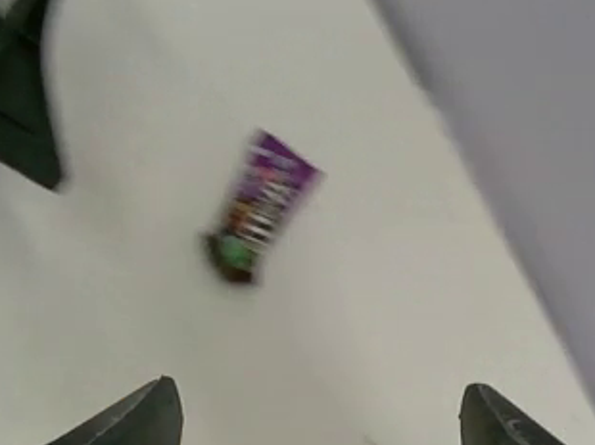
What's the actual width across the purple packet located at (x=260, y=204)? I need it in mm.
52 mm.

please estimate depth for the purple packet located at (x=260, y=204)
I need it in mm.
643 mm.

